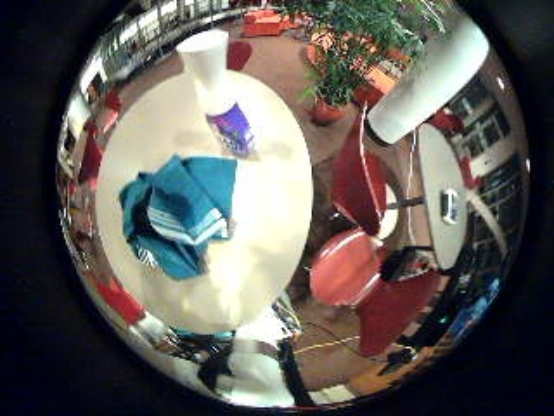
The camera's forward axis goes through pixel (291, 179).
(1) Q: distance between the spot at pixel x=215, y=144 and the spot at pixel x=381, y=103? No need to be exact. Reply in plain English.
Solution: The distance is about 64 in.
(2) how far the spot at pixel x=179, y=219 from the spot at pixel x=296, y=283
No need to be exact. Reply in plain English.
Solution: It's about 41 in.
(3) Which of these is closer to the viewer: the spot at pixel x=307, y=253 or the spot at pixel x=179, y=219? Reply in plain English.
Solution: The spot at pixel x=179, y=219 sits closer.
(4) Which object, the spot at pixel x=381, y=103 or the spot at pixel x=296, y=283, has more distance to the camera? Reply in plain English.
Solution: The spot at pixel x=381, y=103.
(5) Estimate the camera's range to the spot at pixel x=302, y=118. No need to be exact. Reply in plain English.
Solution: 56 in or so.
(6) At what distance from the camera does the spot at pixel x=215, y=144 appear? No need to be exact. Reply in plain English.
Solution: I'd say 12 in.
(7) How far away does the spot at pixel x=177, y=144 sit from the point where this was shot? No need to be exact. Reply in plain English.
Solution: Depth: 11 in.
